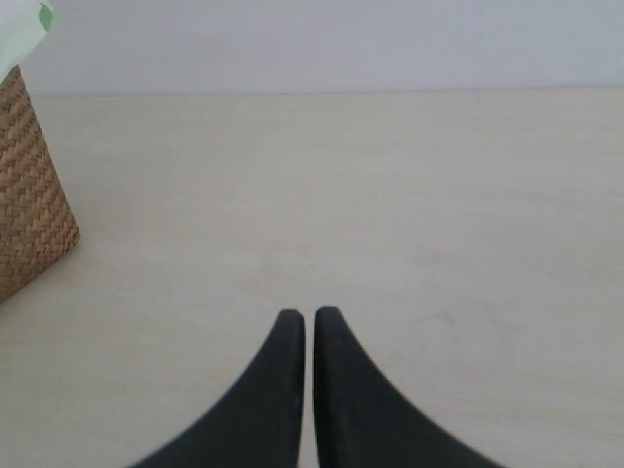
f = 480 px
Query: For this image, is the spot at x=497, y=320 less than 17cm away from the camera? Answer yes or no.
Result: No.
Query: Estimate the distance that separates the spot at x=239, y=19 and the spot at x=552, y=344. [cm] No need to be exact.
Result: It comes to 54cm.
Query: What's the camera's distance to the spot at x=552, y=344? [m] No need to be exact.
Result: I'd estimate 0.31m.
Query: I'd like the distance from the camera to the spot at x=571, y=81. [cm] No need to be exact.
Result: About 60cm from the camera.
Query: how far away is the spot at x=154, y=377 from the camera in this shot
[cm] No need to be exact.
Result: Around 32cm.
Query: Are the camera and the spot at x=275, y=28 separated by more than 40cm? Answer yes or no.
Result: Yes.
